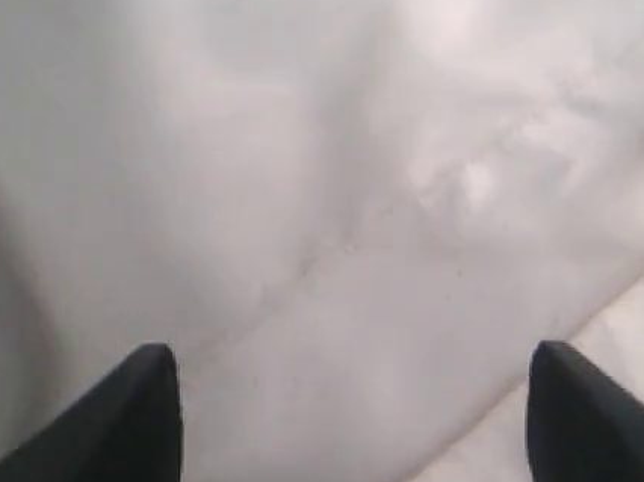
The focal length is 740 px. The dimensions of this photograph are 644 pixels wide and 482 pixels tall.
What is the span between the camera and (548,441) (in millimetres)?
109

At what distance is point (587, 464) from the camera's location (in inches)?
3.73

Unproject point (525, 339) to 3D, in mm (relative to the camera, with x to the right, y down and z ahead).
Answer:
(73, 35, 267)

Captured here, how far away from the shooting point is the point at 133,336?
239mm

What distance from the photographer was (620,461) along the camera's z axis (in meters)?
0.085

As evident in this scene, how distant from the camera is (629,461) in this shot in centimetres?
8.3

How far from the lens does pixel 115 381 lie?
10.3cm

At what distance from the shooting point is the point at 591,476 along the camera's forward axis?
0.093 meters

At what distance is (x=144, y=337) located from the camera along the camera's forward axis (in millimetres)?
240

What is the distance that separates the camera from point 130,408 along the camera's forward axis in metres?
0.097
